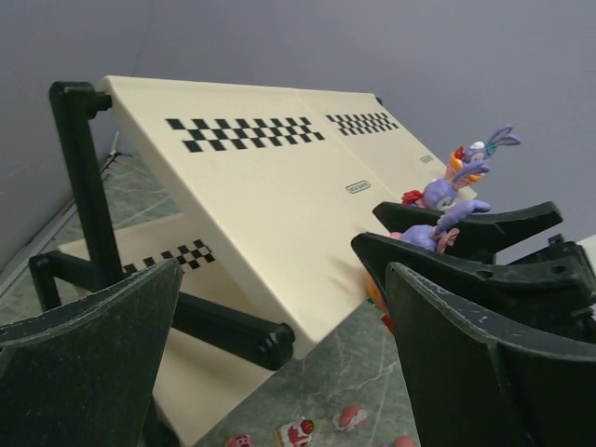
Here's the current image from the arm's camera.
Between the spot at column 275, row 128 and the spot at column 121, row 307, which is further from where the shot was taken?

The spot at column 275, row 128

Between the spot at column 386, row 215 and the spot at column 85, row 423, which is further from where the shot was taken?

The spot at column 386, row 215

Between the spot at column 297, row 221 and the spot at column 261, row 62, which is further from where the shot was taken?

The spot at column 261, row 62

Length of the straight line joining the spot at column 261, row 62 and the spot at column 85, row 423?

Approx. 70.7 centimetres

Estimate how far from the lens the spot at column 222, row 297 is.

Approx. 44.8 centimetres

